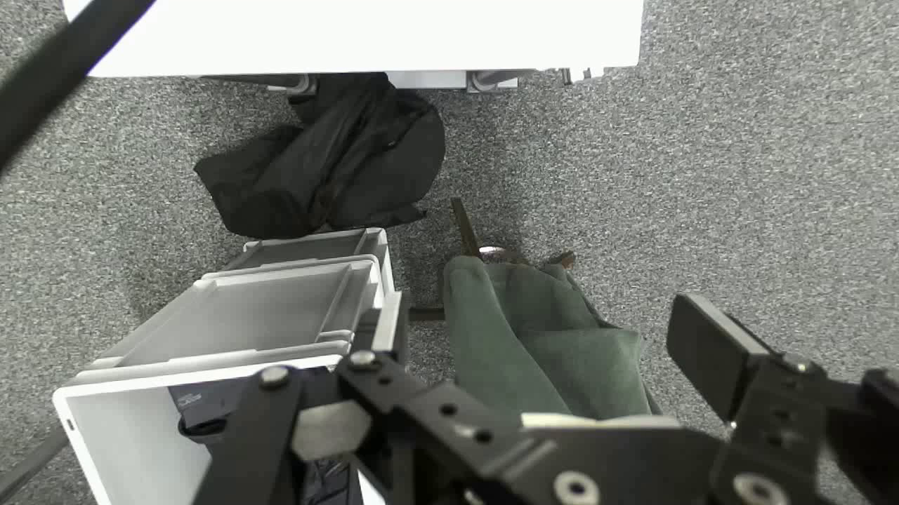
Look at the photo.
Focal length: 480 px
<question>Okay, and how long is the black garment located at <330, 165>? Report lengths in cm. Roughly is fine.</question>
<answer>Roughly 64 centimeters at its longest.</answer>
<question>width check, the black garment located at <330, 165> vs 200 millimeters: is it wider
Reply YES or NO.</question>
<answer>YES</answer>
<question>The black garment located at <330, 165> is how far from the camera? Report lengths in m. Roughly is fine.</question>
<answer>About 1.09 meters.</answer>
